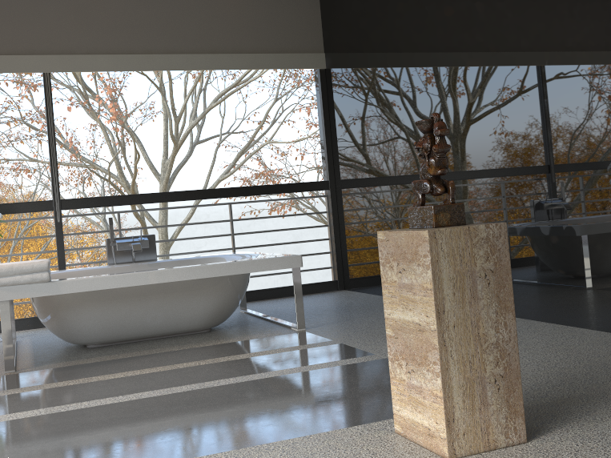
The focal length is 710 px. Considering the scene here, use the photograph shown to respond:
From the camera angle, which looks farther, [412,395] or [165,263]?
[165,263]

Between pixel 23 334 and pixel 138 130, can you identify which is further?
pixel 138 130

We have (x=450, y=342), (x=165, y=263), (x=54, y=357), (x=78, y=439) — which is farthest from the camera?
(x=165, y=263)

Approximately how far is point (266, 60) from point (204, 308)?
2858 mm

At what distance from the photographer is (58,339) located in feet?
17.3

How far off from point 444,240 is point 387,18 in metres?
3.98

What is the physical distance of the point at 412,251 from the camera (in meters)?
2.27

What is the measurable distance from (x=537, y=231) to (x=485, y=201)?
1.70 feet

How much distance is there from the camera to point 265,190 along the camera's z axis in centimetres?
673

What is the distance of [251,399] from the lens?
3.08 meters

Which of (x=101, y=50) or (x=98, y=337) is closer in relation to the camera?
(x=98, y=337)

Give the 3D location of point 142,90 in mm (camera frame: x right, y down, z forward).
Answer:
(-1893, -1601, 8090)

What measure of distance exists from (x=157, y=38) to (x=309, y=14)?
154 cm

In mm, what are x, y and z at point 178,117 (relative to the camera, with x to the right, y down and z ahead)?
(-3286, -2882, 18088)

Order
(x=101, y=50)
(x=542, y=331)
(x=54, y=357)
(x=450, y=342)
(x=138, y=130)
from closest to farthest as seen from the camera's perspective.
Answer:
(x=450, y=342), (x=542, y=331), (x=54, y=357), (x=101, y=50), (x=138, y=130)

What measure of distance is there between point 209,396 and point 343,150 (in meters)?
3.95

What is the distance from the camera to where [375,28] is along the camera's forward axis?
597cm

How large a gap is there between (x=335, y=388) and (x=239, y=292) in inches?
76.1

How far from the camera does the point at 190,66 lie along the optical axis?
643cm

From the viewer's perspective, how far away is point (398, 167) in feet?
19.1

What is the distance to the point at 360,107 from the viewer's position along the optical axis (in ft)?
20.8

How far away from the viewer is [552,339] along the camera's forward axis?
3865 millimetres

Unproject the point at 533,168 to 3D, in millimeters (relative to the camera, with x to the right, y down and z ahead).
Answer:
(1373, -366, 4356)
